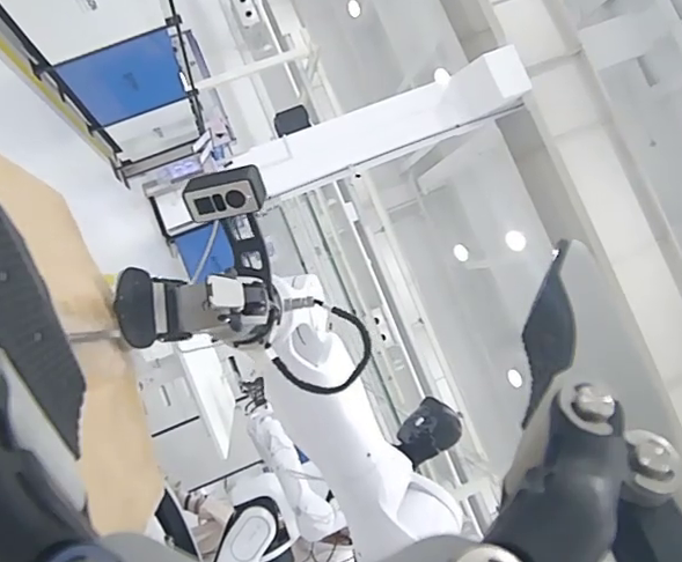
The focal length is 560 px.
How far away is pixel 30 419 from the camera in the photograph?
7.9 cm

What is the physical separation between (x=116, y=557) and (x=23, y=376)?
33mm

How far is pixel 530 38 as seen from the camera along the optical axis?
4.33m

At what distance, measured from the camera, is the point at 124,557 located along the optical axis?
0.07m

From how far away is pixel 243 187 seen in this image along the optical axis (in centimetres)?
44.9

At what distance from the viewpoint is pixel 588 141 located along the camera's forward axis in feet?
14.43

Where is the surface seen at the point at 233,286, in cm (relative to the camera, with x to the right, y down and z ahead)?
(-8.6, 0.4, 44.7)

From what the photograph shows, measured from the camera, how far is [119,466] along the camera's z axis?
33.5 cm

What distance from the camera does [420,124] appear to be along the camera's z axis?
4653 millimetres

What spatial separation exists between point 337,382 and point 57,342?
438mm

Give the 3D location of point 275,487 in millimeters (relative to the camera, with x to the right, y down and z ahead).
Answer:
(-237, 743, 2063)

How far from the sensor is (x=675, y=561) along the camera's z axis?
7.9 cm

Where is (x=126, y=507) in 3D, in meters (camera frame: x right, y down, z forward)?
(-0.123, 0.131, 0.321)

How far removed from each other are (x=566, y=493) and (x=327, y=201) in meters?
6.65

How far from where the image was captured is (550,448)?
0.08 meters
